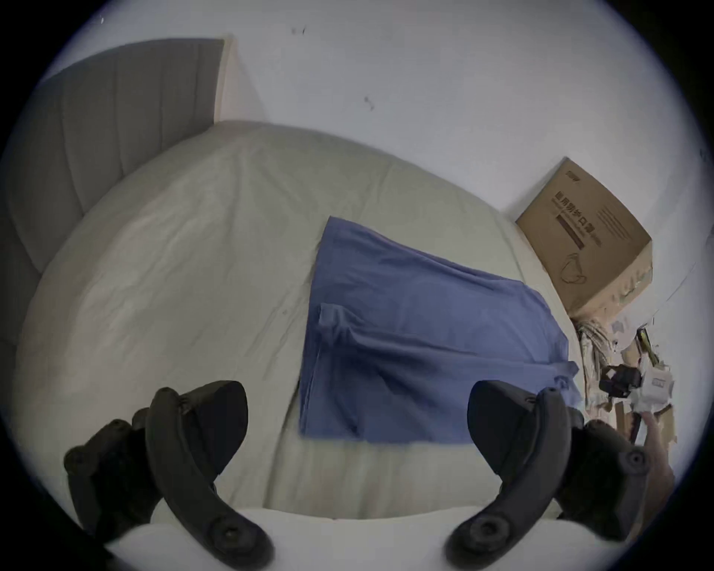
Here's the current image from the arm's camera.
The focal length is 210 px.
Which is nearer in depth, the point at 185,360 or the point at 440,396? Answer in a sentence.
The point at 185,360 is closer to the camera.
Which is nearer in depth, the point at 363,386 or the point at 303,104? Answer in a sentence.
The point at 363,386 is closer to the camera.
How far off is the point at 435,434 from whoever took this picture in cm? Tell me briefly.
Roughly 18.8 cm.
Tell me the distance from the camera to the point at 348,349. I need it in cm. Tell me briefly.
21.7 cm, roughly.
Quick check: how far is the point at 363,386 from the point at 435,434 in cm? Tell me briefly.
Straight line: 10.3 cm.
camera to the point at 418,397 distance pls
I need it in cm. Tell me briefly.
20.7 cm from the camera.
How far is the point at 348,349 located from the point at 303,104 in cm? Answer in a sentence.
My estimate is 84.6 cm.
